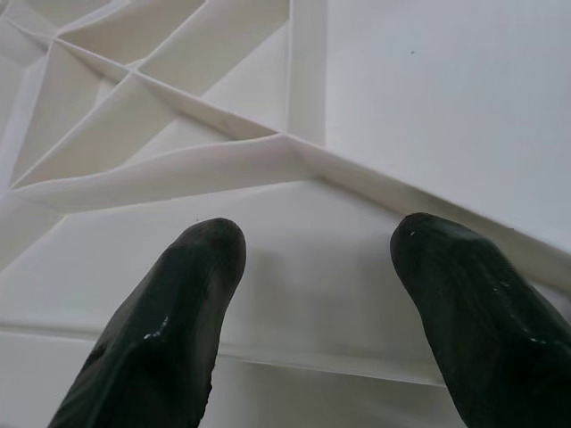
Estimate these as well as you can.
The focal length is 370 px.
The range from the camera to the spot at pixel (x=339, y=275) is 114 mm.
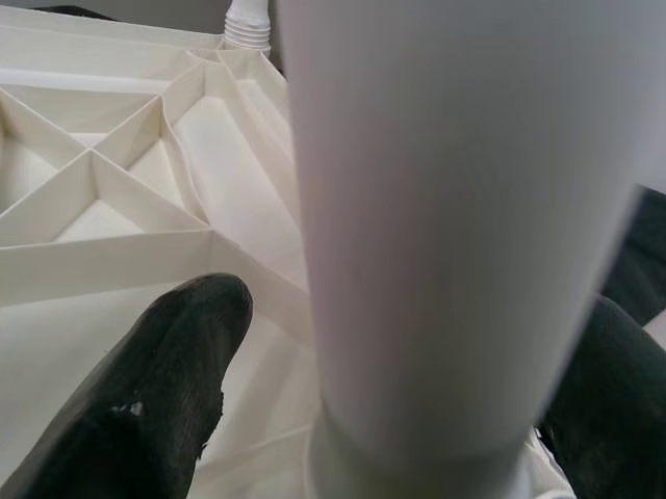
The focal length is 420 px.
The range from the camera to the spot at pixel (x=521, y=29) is 51 mm.
